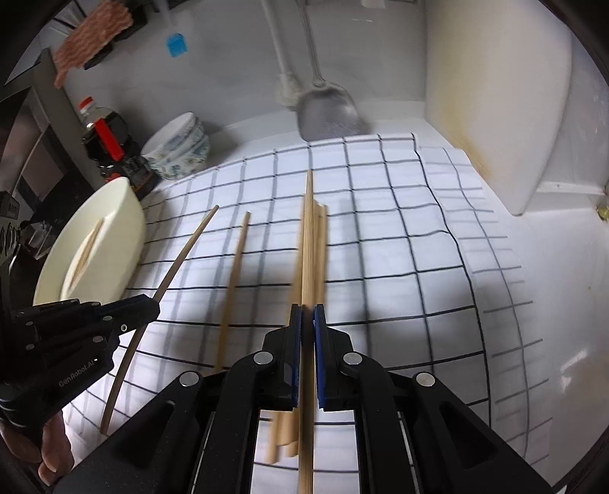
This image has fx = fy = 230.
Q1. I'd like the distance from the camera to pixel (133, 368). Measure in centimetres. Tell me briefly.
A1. The estimated depth of pixel (133, 368) from the camera is 18.0 cm.

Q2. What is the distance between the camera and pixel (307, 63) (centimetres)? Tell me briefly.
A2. The distance between the lens and pixel (307, 63) is 28.3 cm.

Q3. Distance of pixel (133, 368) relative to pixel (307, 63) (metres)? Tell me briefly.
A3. As the crow flies, pixel (307, 63) to pixel (133, 368) is 0.486 m.

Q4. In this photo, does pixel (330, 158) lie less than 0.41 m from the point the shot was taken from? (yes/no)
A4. yes

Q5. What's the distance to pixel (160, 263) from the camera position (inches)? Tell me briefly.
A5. Pixel (160, 263) is at a depth of 10.1 in.

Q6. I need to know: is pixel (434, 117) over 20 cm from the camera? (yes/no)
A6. yes

